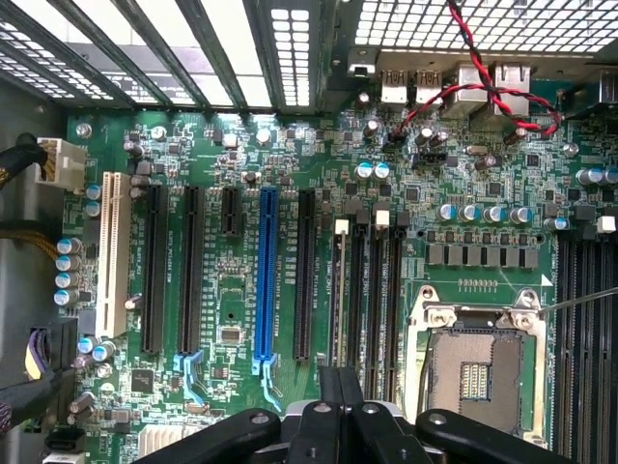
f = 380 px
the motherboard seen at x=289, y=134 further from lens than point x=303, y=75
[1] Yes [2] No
1
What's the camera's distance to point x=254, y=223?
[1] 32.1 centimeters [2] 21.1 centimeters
2
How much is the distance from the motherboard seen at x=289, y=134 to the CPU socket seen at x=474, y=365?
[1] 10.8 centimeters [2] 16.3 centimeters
2
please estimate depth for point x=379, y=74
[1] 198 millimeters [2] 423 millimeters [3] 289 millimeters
1
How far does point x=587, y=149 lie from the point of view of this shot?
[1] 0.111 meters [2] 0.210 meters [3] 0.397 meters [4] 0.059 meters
2
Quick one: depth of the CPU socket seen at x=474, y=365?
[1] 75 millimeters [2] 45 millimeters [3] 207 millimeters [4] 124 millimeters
3
